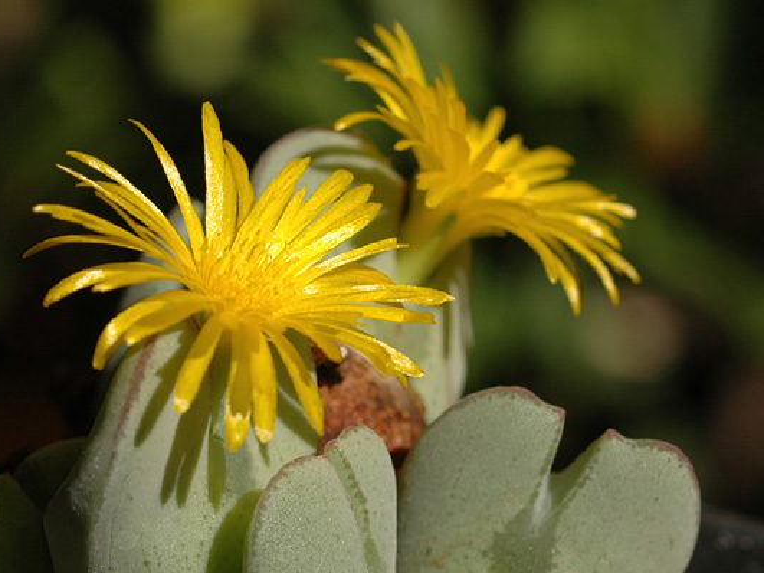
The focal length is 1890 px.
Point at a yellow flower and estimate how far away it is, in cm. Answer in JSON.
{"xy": [242, 277], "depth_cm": 12.0}
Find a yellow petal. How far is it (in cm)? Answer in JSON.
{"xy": [299, 377], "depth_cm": 11.8}
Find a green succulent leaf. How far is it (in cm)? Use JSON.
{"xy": [157, 521], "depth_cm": 11.9}
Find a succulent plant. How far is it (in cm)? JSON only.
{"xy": [299, 488], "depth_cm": 11.7}
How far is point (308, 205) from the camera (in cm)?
12.5
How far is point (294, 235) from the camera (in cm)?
12.4
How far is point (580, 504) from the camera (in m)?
0.13
